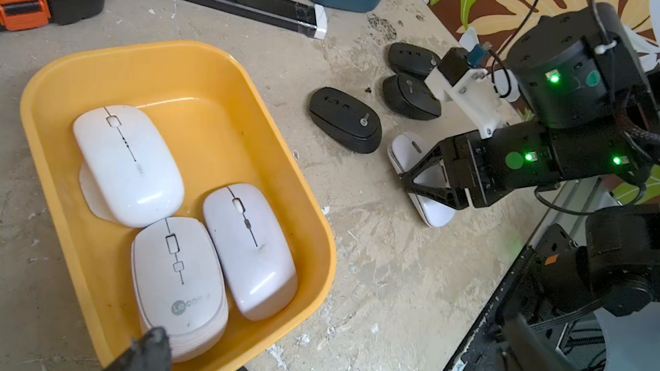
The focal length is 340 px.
Q: After turning the image 90 degrees clockwise, is the white mouse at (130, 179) above or below the black mice at (409, 99)?
A: above
Q: Imagine wiping the image blank with a sideways stroke beginning at the right border. Does the white mouse vanish ahead of the centre point?
A: no
Q: Which direction should the white mouse be pushed, toward the camera or away from the camera, so it ends up the same distance from the lens as the black mice at (409, 99)?
A: away from the camera
Q: Panning a tight window horizontally from the black mice at (409, 99) toward the white mice at (178, 279): is that a pan to the left or right?
A: left
Q: If the white mice at (178, 279) were slid sideways to the nearer side edge of the photo, which edge would it reach, right or left?
A: left
